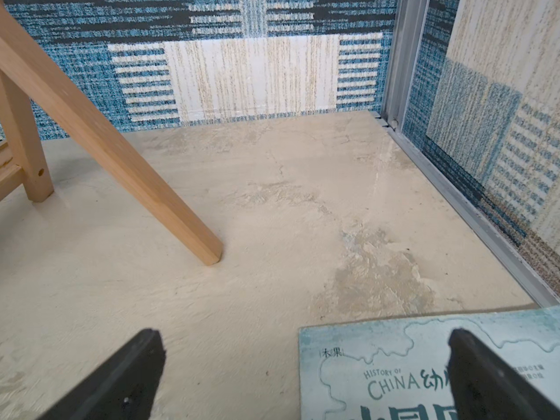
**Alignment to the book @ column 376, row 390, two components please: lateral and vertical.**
Right by 42mm, down by 99mm.

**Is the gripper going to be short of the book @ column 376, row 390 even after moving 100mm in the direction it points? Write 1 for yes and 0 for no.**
0

